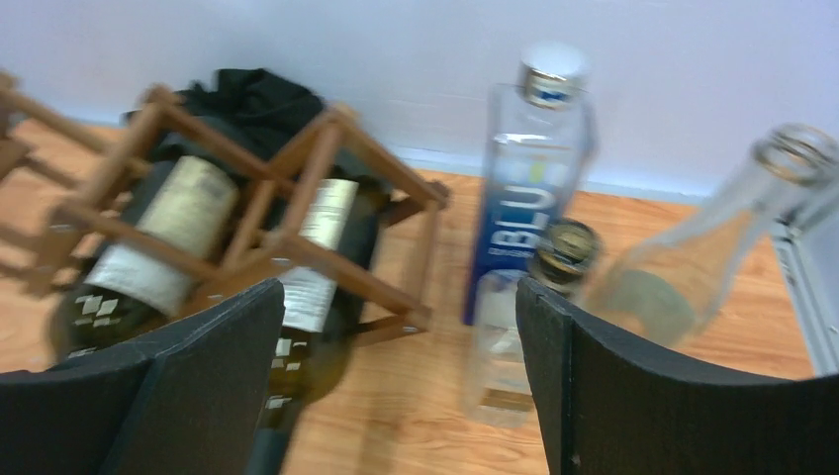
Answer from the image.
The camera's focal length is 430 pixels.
how far do the fingers have to go forward to get to the tall blue-labelled bottle at x=529, y=188
(Unit: millimeters) Digits only.
117
what's the side-to-side gap from the fingers to the tall blue-labelled bottle at x=529, y=188
(Unit: millimeters)
right 78
Would moving the gripper 31mm in its pointing direction leave it still before the labelled bottle at x=311, y=299? Return a boolean.
True
Tell me the sideways distance I'd have to cover to line up with the labelled bottle at x=311, y=299. (Unit: millimeters)
left 63
